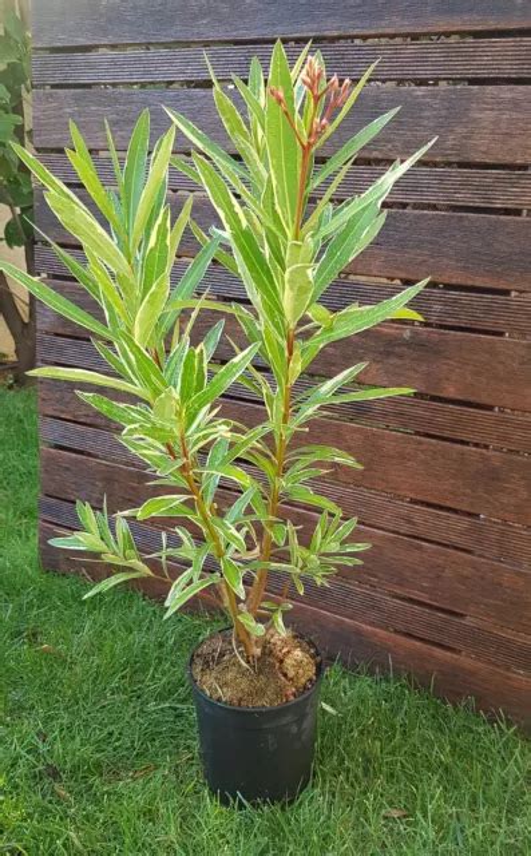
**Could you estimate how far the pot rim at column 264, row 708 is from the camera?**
1.60 metres.

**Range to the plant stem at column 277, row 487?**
1.56 metres.

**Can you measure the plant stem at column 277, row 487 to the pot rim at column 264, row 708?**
0.29 metres.

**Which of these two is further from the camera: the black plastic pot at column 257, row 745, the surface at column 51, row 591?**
The surface at column 51, row 591.

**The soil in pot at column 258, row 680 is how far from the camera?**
1.65 metres.

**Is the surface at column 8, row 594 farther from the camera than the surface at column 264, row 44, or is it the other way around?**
The surface at column 8, row 594.

